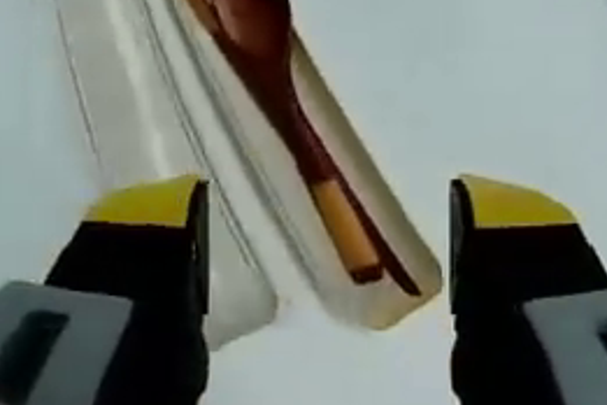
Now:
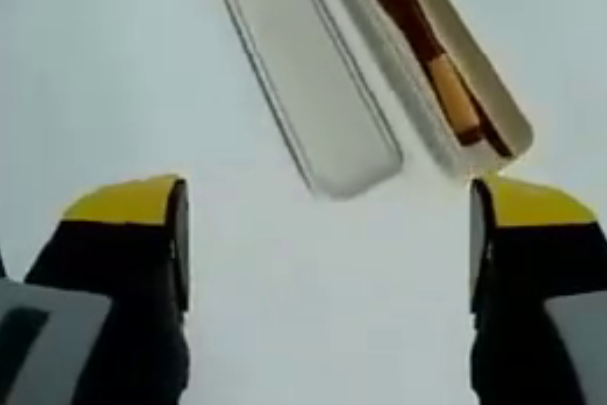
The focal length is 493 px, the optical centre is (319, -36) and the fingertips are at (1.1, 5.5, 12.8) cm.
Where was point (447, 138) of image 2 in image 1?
[338, 278]
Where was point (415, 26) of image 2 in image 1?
[299, 144]
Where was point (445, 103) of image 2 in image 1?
[336, 236]
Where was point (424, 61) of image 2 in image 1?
[311, 186]
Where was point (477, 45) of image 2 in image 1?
[373, 169]
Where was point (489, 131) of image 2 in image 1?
[393, 266]
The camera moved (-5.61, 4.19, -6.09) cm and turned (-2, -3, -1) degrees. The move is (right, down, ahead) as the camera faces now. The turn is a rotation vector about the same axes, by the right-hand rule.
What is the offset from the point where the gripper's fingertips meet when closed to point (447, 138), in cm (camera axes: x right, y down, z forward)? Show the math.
Same point in image 1: (338, 278)
Lens distortion: too large to triangulate
Depth by eye ≈ 26.2 cm
Right of the camera ≈ 7.3 cm
Down from the camera ≈ 9.9 cm
Offset = (right, down, depth) − fingertips = (7.3, 9.9, 26.2) − (1.1, 5.5, 12.8) = (6.2, 4.4, 13.4) cm
Would the fingertips close on that exact spot? no
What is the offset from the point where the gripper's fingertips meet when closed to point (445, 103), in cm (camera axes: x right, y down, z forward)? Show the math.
Same point in image 1: (336, 236)
Lens distortion: too large to triangulate
Depth by eye ≈ 27.0 cm
Right of the camera ≈ 7.2 cm
Down from the camera ≈ 8.0 cm
Offset = (right, down, depth) − fingertips = (7.2, 8.0, 27.0) − (1.1, 5.5, 12.8) = (6.1, 2.5, 14.2) cm
Would the fingertips close on that exact spot? no
